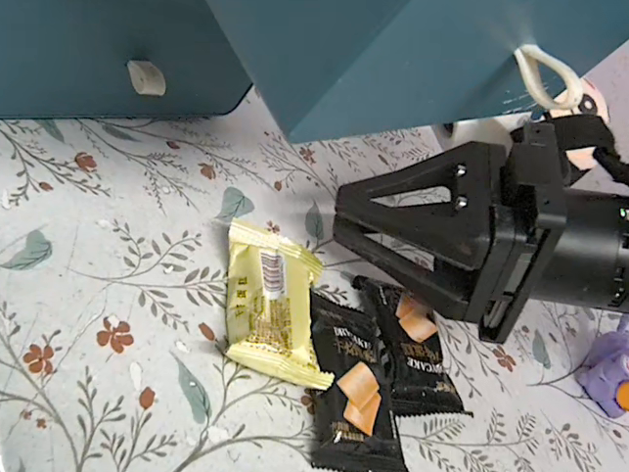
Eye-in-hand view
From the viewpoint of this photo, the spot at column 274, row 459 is 11 in away.
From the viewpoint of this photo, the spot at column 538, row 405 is 18 in away.
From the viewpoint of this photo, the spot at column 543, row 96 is 8 in away.
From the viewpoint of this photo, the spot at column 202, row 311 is 12 in away.
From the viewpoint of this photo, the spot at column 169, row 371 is 11 in away.
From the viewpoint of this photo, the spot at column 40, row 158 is 12 in away.
